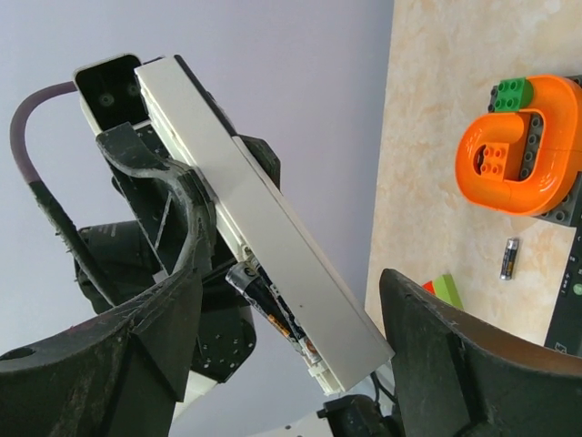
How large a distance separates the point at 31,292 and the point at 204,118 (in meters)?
0.65

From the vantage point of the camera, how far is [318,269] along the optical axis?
0.439ft

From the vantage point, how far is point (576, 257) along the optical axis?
316mm

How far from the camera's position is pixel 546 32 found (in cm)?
37.3

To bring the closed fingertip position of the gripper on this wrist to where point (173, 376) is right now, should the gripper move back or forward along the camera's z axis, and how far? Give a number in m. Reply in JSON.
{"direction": "back", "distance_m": 0.035}

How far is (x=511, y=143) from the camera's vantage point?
1.237 ft

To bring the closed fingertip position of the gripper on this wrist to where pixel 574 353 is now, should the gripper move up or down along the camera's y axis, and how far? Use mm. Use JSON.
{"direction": "down", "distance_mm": 90}

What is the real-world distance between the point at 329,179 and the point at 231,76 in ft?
0.82

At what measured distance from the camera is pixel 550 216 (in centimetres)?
34.6

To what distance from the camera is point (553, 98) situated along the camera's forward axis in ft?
1.09

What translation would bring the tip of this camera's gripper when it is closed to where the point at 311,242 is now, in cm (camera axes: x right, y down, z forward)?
(0.8, -1.3, -1.0)

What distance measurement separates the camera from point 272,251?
136mm

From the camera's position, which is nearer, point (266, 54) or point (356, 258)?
point (266, 54)

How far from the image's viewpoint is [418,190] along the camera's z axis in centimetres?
57.1

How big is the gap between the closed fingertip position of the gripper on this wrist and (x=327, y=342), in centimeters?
3.3

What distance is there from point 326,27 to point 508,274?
52.6 centimetres

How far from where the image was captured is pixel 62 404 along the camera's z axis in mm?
61

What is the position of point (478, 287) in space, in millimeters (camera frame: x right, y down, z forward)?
(215, 79, 443)

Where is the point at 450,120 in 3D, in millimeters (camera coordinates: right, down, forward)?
(208, -128, 508)

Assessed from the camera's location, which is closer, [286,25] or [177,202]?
[177,202]

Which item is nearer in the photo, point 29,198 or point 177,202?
point 177,202

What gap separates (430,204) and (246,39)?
1.356 ft

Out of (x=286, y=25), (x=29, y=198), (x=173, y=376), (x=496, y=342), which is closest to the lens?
(x=496, y=342)

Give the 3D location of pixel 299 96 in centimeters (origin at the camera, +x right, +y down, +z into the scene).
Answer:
(1.6, -21.7, 70.4)

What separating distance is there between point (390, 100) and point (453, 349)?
0.64 m

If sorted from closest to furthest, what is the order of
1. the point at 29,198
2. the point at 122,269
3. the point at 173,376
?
the point at 173,376 < the point at 122,269 < the point at 29,198

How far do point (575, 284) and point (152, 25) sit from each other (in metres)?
0.67
